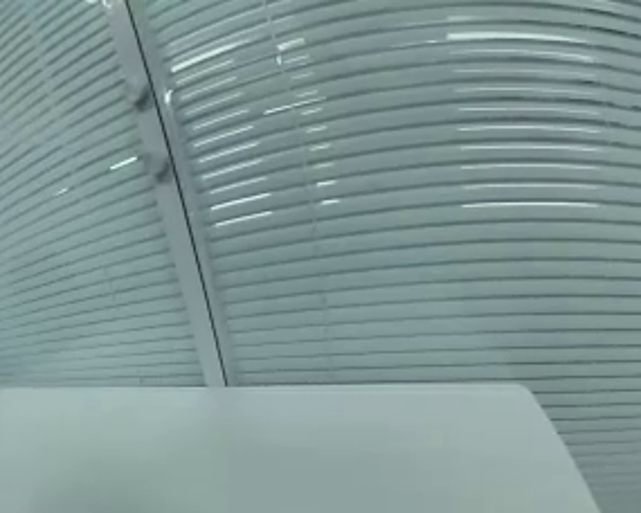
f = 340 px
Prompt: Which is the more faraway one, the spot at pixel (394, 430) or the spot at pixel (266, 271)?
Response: the spot at pixel (266, 271)

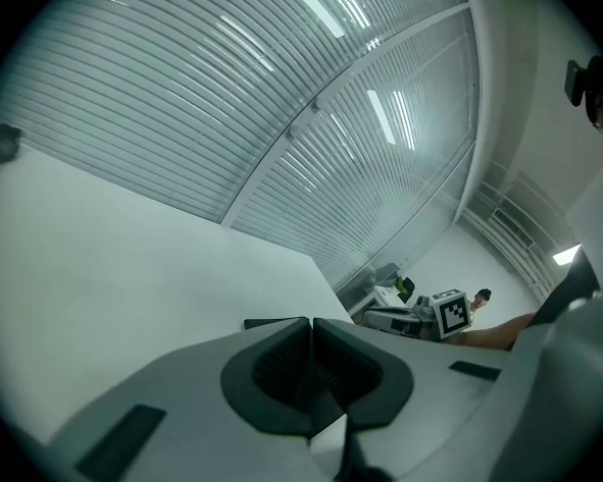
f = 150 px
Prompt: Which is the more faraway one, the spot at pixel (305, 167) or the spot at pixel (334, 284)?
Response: the spot at pixel (334, 284)

